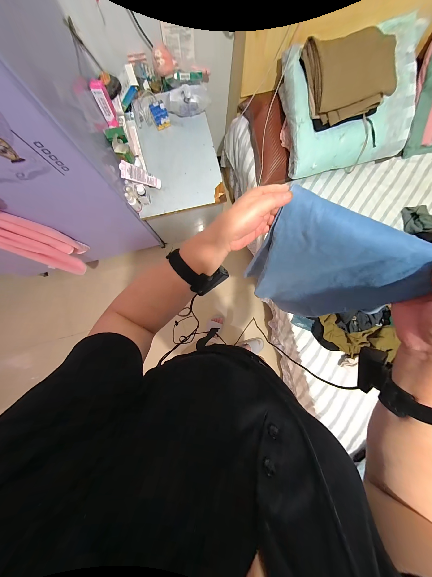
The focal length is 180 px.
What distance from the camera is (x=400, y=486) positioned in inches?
8.95

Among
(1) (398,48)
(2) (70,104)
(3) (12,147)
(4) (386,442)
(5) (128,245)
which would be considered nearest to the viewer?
(4) (386,442)

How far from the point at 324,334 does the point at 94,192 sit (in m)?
1.193

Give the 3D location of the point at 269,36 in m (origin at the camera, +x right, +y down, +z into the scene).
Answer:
(0.194, -0.920, 0.665)

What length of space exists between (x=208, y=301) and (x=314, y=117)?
44.25 inches

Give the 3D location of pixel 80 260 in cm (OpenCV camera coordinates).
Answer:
(-72.9, -14.9, 97.6)

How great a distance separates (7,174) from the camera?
1.559 feet

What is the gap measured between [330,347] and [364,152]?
2.901ft

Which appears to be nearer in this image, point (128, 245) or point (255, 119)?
point (255, 119)

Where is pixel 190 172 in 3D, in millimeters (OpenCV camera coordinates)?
(-119, -538, 841)

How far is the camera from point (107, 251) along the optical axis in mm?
1128

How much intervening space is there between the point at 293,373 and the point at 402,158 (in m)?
1.255

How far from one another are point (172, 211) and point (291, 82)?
25.90 inches

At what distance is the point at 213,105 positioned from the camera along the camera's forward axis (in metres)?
1.048

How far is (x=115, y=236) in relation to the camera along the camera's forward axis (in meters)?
1.091

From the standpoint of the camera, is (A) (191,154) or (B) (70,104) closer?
(B) (70,104)

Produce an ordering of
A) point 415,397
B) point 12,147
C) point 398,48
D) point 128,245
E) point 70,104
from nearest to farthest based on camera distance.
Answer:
1. point 415,397
2. point 12,147
3. point 70,104
4. point 398,48
5. point 128,245

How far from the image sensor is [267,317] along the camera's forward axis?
1350 millimetres

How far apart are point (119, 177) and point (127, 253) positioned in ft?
1.996

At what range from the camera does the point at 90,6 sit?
0.598 m

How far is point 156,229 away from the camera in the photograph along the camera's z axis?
1157mm

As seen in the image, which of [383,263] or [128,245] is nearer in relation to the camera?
[383,263]

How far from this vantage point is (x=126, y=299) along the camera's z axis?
0.292 m
